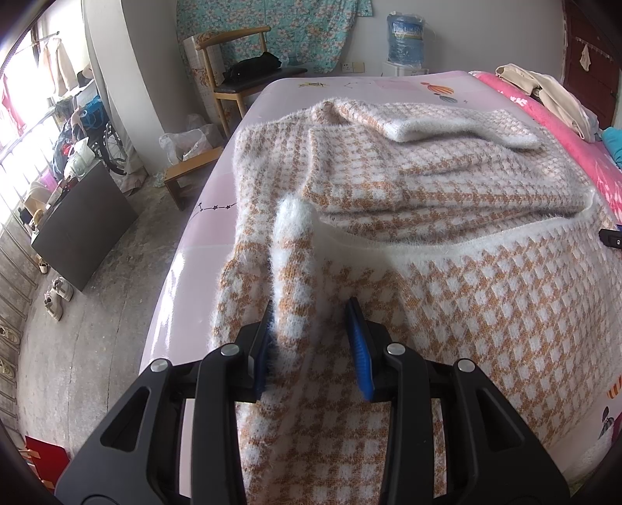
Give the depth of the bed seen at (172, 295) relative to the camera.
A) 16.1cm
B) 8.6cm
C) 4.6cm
A)
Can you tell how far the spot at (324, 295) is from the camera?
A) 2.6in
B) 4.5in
B)
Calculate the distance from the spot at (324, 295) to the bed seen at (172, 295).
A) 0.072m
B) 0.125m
B)
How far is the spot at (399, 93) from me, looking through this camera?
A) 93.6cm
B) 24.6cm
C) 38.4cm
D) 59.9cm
C)
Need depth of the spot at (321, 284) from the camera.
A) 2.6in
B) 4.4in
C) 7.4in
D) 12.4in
B)
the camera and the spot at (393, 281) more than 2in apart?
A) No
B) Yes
B)
